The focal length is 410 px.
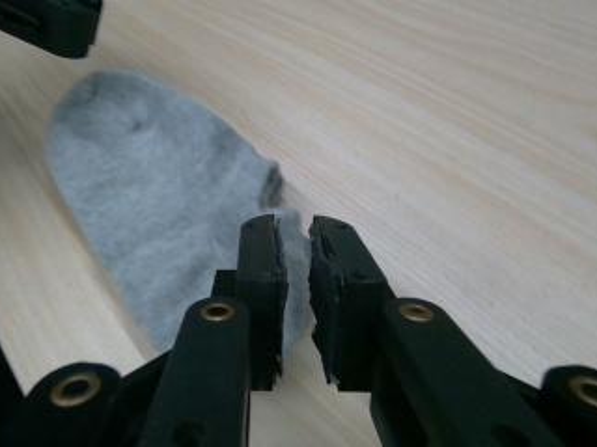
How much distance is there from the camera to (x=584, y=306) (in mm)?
149

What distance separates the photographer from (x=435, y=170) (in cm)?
18.2

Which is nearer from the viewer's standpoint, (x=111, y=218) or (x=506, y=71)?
(x=111, y=218)

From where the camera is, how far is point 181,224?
0.172 m

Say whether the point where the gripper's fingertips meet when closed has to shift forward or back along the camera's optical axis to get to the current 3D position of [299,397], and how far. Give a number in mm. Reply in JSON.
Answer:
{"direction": "forward", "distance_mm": 27}

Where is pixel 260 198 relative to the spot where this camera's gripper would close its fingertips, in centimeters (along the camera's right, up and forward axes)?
(-1.4, 1.7, 5.6)

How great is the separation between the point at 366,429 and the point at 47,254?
0.502 ft

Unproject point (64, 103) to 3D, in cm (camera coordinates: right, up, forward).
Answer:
(-13.2, 6.8, 21.6)

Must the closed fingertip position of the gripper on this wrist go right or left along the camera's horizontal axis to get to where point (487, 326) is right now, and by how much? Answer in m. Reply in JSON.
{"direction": "right", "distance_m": 0.068}

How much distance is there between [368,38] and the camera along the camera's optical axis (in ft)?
0.757

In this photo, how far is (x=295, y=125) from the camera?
0.663 ft

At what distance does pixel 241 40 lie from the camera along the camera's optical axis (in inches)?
9.49

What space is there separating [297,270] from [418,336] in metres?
0.099

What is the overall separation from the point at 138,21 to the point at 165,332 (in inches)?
8.62

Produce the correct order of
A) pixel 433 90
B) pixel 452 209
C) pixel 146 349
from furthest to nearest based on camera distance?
pixel 433 90
pixel 452 209
pixel 146 349

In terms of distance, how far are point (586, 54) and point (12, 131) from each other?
30.7 cm

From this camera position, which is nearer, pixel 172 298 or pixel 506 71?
pixel 172 298

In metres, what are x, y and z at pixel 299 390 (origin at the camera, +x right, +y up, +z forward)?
(0.000, -0.058, 0.140)

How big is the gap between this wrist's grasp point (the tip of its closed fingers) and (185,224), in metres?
0.076

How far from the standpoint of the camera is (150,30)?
256 mm

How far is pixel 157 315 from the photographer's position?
15.4 centimetres

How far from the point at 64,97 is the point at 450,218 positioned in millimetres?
216

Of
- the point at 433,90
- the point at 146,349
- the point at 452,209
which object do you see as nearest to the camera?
the point at 146,349

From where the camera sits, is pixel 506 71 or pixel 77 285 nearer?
pixel 77 285

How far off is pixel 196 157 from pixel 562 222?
15.2 centimetres

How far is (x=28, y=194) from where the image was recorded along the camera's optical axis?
0.195 m

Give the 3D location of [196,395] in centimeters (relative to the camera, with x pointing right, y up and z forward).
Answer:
(-1.3, -2.1, 4.9)
